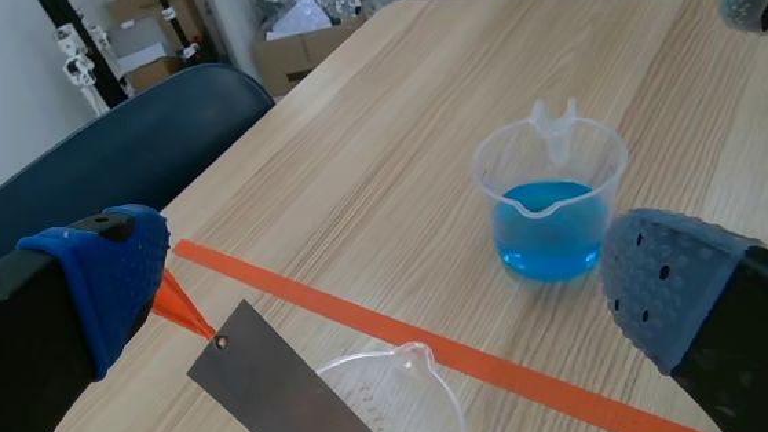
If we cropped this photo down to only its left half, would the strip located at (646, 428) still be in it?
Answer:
no
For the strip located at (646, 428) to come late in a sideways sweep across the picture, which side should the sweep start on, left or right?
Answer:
left
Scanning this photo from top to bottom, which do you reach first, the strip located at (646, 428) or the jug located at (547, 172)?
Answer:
the jug
